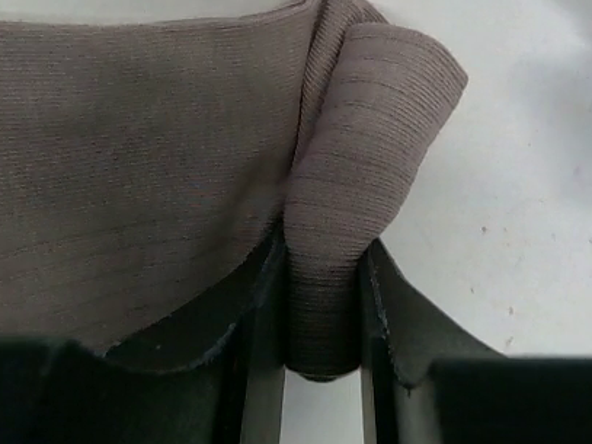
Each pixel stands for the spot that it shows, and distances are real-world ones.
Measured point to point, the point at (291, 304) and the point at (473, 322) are 5.3 centimetres apart.
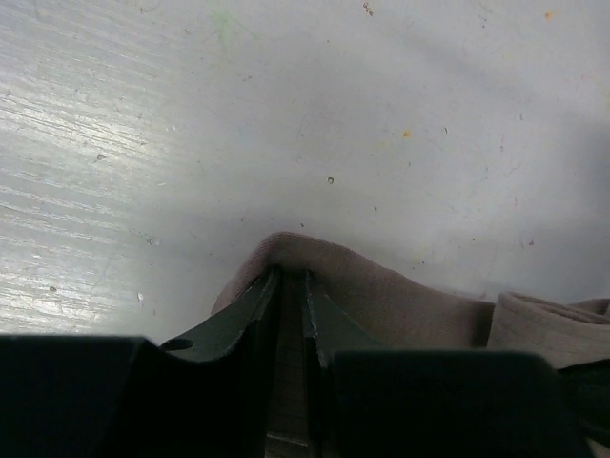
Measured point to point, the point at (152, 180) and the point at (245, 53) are 6.0 centimetres apart.
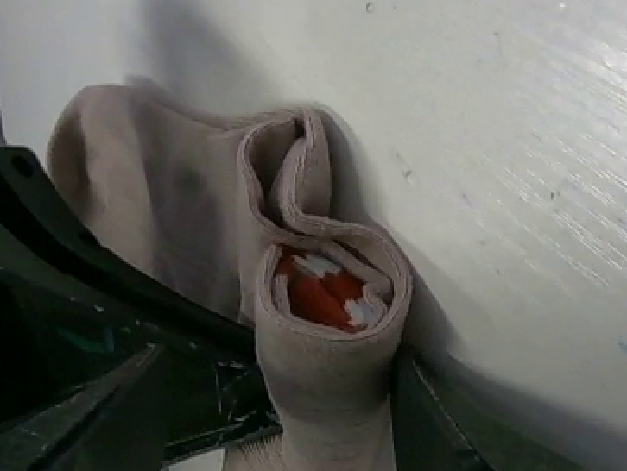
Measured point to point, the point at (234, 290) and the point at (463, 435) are 11.8 centimetres apart.
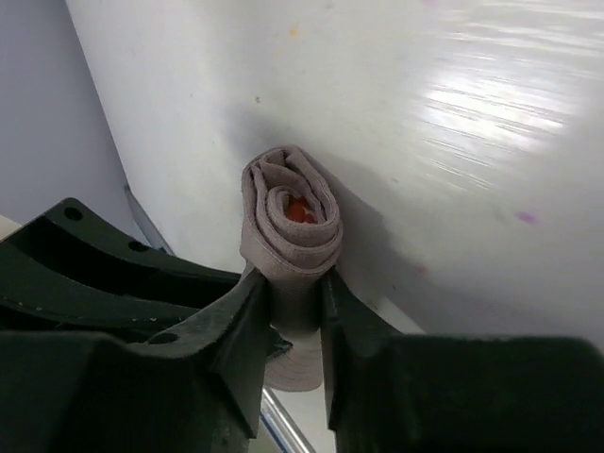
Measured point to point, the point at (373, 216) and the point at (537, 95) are 6.5 centimetres apart.
